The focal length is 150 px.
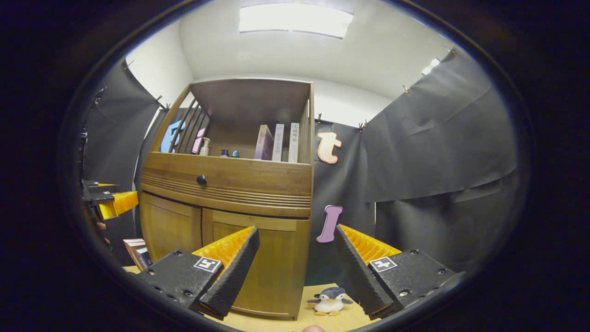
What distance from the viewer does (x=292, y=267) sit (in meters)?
0.301

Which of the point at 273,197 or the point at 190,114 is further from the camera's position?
the point at 190,114

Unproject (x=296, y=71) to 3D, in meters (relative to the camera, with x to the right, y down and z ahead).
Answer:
(0.008, -1.603, 1.705)

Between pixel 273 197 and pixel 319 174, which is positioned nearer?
pixel 273 197

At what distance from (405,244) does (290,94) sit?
97.1cm

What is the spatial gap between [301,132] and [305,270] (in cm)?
59.8

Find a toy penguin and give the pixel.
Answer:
(330, 300)

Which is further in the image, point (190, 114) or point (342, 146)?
point (342, 146)

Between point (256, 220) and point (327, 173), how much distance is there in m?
0.734

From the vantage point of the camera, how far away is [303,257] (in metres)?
0.310

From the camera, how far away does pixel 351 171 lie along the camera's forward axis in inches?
40.14

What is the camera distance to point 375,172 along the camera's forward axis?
0.902 meters

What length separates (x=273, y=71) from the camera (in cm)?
169.4

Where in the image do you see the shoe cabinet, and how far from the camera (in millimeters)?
(226, 203), 314 millimeters

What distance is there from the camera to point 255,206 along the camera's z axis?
0.327 m

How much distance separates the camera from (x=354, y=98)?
5.531 ft

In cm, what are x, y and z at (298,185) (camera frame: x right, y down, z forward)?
(0.7, 4.5, 35.8)

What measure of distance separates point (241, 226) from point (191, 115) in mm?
657

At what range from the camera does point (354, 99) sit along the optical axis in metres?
1.681
